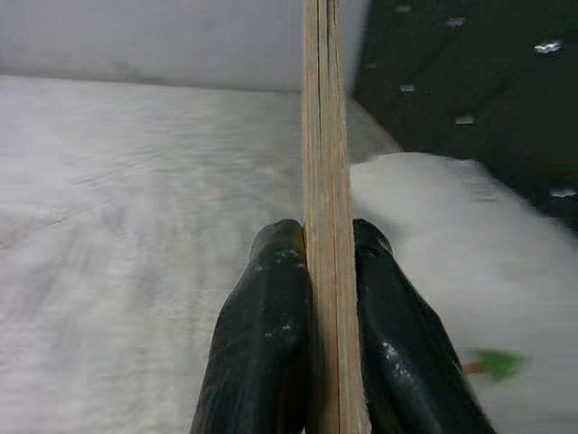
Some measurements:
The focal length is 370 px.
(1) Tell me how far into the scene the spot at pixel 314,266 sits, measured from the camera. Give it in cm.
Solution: Roughly 7.0 cm.
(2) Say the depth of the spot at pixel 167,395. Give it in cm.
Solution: Depth: 42.2 cm.
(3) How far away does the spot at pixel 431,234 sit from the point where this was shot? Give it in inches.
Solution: Somewhere near 20.0 in.
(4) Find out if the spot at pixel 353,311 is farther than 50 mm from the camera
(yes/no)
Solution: Yes
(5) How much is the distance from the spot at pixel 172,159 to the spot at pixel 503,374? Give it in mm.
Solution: Around 771 mm.
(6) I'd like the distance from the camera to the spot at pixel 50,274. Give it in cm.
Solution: That's 54.8 cm.
